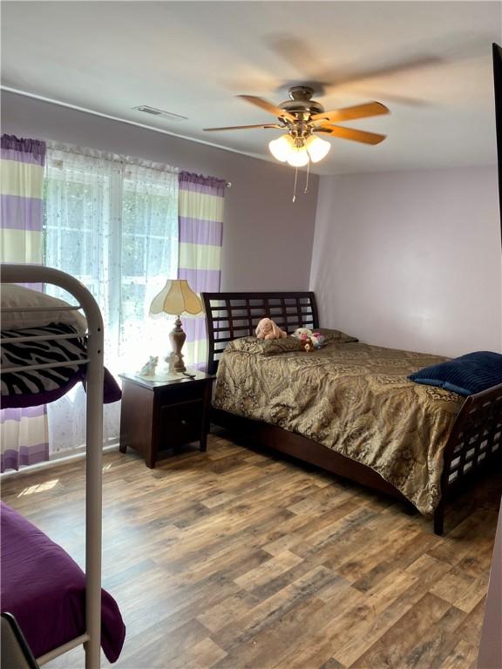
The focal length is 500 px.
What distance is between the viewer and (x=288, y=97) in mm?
2736

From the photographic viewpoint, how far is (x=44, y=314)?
1299 mm

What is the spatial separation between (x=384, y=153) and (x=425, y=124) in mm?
908

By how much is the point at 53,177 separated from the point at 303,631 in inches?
115

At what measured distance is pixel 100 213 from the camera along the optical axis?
347cm

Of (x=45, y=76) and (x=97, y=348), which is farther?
(x=45, y=76)

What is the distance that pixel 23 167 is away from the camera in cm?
304

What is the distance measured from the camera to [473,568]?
260 cm

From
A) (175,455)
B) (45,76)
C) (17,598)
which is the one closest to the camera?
(17,598)

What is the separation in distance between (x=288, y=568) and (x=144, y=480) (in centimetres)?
124

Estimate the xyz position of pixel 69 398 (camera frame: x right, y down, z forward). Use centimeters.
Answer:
(-126, 44, 348)

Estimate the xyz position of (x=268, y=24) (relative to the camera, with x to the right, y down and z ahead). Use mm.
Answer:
(66, -1152, 1872)

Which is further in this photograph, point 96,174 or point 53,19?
point 96,174

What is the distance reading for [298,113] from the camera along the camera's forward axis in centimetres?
259

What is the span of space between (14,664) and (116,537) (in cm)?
162

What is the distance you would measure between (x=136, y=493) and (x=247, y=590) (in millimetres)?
1107

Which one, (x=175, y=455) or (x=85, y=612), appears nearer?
(x=85, y=612)

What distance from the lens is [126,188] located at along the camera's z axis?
361 centimetres

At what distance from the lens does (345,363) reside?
3.85 metres

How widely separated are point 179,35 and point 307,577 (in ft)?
8.15

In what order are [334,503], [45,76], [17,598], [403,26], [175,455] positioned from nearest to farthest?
[17,598], [403,26], [45,76], [334,503], [175,455]

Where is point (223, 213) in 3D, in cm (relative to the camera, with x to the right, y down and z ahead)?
(-24, -104, 432)

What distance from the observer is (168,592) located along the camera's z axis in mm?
2277
